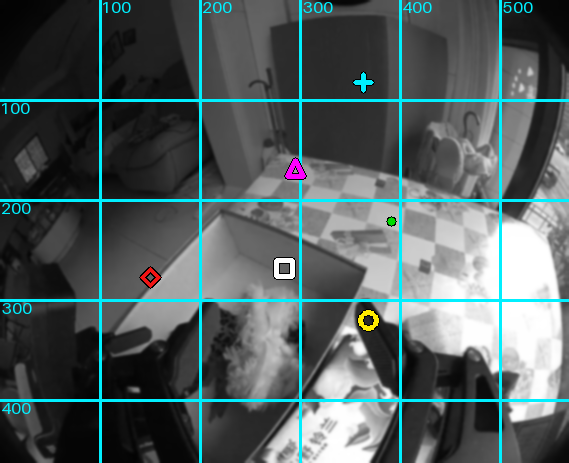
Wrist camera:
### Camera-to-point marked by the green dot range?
0.361 meters

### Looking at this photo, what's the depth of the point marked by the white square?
0.302 meters

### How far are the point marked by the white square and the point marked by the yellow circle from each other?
0.213 meters

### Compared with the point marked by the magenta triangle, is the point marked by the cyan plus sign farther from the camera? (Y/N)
Y

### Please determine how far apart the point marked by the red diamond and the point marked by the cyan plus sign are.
1.422 meters

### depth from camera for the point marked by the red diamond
1.054 meters

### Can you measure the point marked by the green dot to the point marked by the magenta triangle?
0.247 meters

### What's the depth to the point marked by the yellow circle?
0.093 meters

